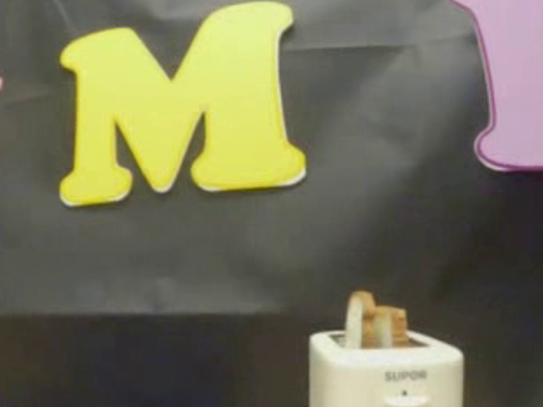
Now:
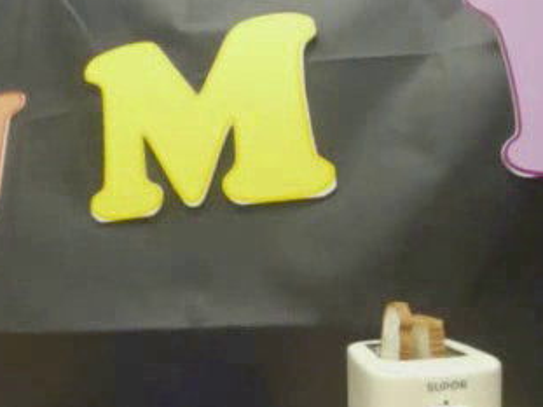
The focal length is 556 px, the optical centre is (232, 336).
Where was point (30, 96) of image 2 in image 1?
[7, 80]
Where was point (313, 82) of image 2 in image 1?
[287, 71]
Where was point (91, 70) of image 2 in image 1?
[68, 55]
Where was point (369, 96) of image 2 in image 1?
[343, 86]
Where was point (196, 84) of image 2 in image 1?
[170, 70]
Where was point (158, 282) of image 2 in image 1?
[123, 267]
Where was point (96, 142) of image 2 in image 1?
[69, 126]
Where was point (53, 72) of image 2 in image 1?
[31, 56]
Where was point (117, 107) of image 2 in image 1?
[91, 92]
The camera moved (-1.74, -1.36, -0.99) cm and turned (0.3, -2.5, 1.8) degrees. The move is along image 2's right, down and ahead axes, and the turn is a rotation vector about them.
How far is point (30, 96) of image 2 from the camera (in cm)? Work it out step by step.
Match in image 1: (7, 80)
Lens distortion: too large to triangulate
Depth ≈ 81.1 cm
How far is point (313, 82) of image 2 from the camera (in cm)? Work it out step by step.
Match in image 1: (287, 71)
Lens distortion: too large to triangulate
Depth ≈ 66.0 cm
